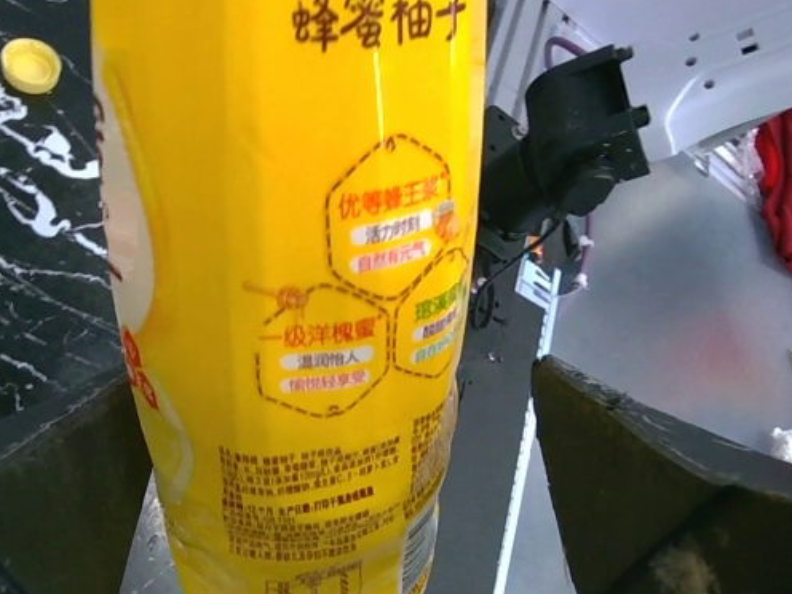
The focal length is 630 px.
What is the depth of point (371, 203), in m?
0.082
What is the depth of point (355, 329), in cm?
9.0
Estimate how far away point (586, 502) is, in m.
0.111
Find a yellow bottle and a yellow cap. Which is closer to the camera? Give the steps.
Yellow bottle: pixel (289, 51), depth ≈ 7.2 cm
Yellow cap: pixel (29, 63), depth ≈ 36.0 cm
Comparison: 7.2 < 36.0
Closer: yellow bottle
